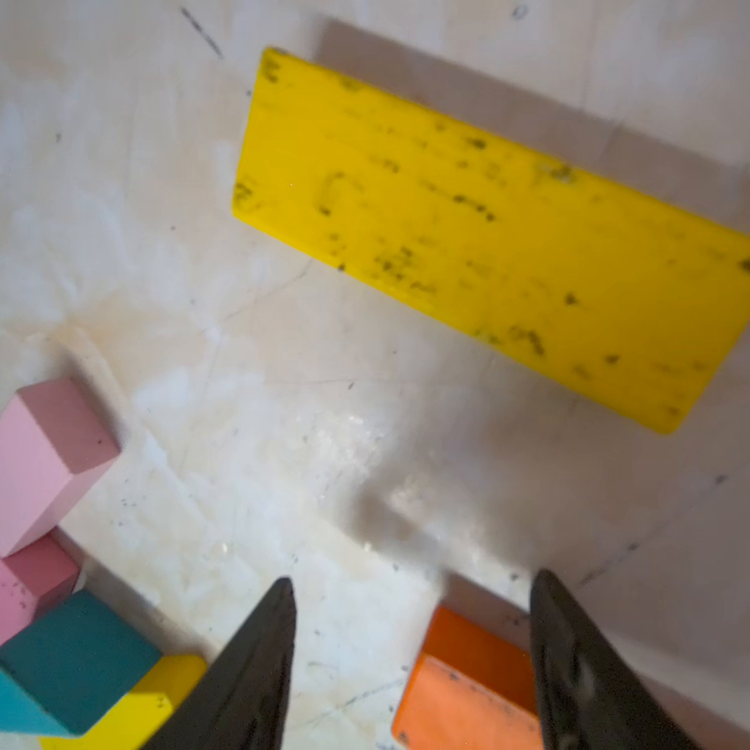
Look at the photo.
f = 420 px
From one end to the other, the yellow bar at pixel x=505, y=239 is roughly 9.1 cm.
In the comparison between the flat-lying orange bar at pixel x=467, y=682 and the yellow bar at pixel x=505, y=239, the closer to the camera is the yellow bar.
